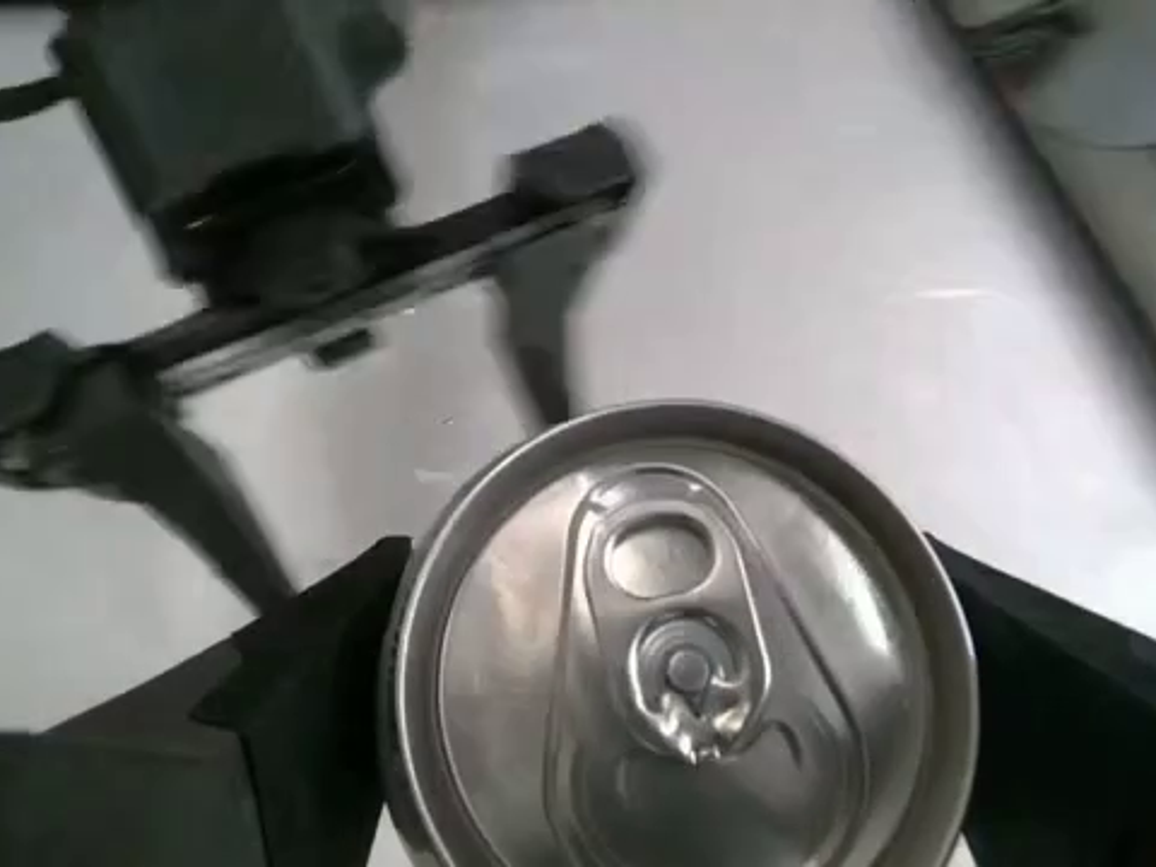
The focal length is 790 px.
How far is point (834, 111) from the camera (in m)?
0.474
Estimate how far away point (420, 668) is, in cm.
8.2
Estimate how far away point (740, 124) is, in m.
0.467
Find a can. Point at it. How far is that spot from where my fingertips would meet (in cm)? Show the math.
Where the fingertips would meet: at (653, 571), depth ≈ 10.9 cm
Can: at (677, 689), depth ≈ 8.3 cm
Ahead = object depth - fingertip depth = 8.3 - 10.9 = -2.6 cm
Right of the fingertips ≈ 0.0 cm
Down from the fingertips ≈ 0.8 cm
Total distance = √(ahead² + right² + down²) = √((-2.6)² + 0.0² + 0.8²) = 2.7 cm
